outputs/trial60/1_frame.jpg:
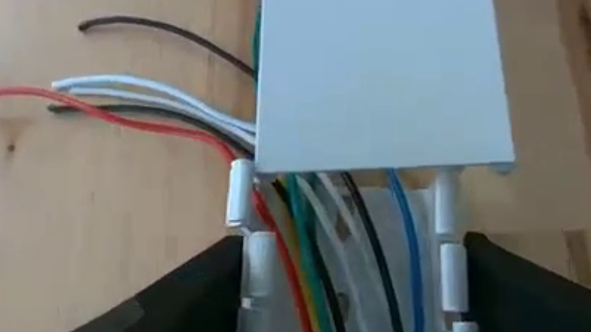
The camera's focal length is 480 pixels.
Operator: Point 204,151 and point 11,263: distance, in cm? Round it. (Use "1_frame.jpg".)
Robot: Approx. 7 centimetres.
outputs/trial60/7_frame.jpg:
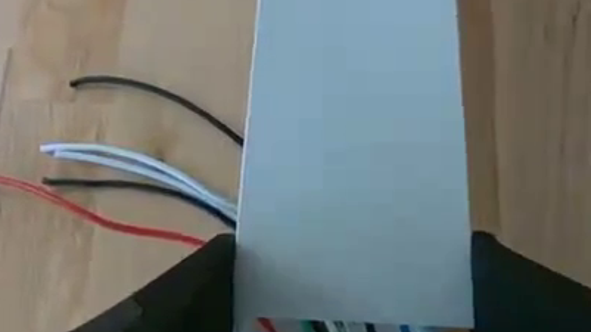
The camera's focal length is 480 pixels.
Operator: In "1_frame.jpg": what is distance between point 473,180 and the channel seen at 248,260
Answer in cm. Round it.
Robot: Approx. 8 centimetres.
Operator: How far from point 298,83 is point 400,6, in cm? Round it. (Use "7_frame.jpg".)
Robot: Approx. 3 centimetres.
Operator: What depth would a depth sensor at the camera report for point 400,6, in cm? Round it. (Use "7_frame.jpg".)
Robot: Approx. 11 centimetres.
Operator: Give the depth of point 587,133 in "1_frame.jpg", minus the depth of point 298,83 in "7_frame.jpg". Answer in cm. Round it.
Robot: 3 centimetres.
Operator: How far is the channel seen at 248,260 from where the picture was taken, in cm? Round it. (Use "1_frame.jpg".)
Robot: Approx. 10 centimetres.
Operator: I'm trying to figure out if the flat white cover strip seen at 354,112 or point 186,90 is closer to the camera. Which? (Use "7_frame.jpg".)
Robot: The flat white cover strip seen at 354,112.
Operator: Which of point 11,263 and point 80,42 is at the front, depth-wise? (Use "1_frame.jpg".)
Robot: Point 11,263.
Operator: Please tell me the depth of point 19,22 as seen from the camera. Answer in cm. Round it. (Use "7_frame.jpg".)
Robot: Approx. 18 centimetres.
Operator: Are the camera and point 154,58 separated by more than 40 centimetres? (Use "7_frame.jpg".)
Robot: No.
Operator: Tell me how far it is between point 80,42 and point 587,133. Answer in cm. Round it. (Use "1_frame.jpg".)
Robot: Approx. 17 centimetres.
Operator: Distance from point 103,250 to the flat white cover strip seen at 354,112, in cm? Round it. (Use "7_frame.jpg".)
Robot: Approx. 10 centimetres.
